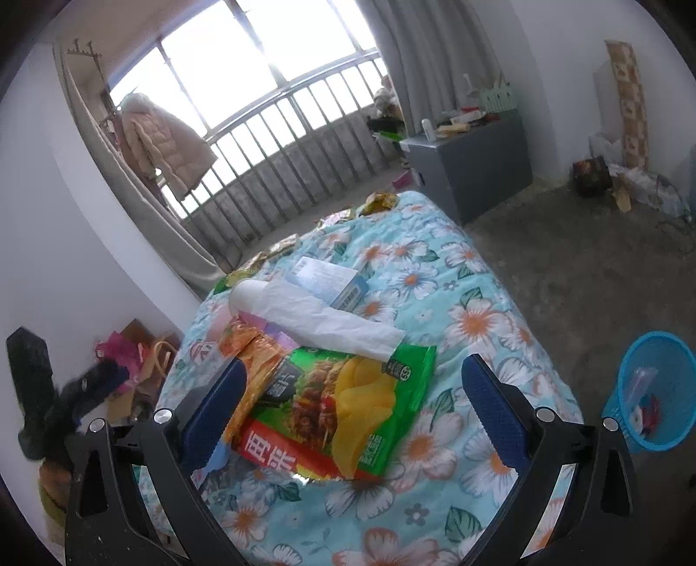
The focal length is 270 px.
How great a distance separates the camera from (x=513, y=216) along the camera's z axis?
1.043 meters

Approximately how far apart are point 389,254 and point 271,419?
27.1cm

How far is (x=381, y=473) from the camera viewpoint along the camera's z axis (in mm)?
167

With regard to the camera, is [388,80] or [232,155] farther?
[232,155]

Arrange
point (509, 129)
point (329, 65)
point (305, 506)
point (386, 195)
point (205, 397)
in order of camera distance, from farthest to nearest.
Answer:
point (329, 65) → point (509, 129) → point (386, 195) → point (305, 506) → point (205, 397)

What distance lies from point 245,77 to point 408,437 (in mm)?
2667

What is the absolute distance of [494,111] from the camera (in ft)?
3.096

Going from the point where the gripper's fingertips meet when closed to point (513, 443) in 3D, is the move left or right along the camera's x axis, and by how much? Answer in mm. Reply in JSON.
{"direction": "right", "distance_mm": 46}

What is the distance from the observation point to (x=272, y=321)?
0.893 ft

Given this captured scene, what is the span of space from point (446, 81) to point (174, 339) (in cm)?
190.9

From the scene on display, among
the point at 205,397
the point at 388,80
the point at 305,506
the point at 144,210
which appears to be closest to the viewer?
the point at 205,397

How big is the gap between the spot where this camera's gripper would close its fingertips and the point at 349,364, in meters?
0.102

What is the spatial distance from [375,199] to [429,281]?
0.262 m

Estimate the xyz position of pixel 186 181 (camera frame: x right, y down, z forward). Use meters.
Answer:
(-1.180, -0.737, 1.500)

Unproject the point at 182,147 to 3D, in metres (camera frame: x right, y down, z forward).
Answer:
(-1.254, -1.010, 1.448)

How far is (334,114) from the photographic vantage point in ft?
6.301

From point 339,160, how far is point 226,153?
0.994m

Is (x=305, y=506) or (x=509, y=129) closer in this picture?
(x=305, y=506)

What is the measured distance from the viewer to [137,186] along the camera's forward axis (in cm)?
108.7

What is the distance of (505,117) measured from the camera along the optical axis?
910 mm

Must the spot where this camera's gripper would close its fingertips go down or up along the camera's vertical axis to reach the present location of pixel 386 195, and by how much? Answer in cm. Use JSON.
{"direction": "up", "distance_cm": 21.5}

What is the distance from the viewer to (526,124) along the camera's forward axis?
96.8cm

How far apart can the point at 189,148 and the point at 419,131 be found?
1584 mm

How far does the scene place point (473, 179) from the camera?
1045 millimetres

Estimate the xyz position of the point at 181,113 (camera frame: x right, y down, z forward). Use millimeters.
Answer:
(-1607, -1597, 1694)

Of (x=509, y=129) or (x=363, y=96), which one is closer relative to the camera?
(x=509, y=129)

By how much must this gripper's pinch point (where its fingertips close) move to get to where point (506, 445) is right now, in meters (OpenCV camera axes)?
(0.047, 0.014, -0.066)
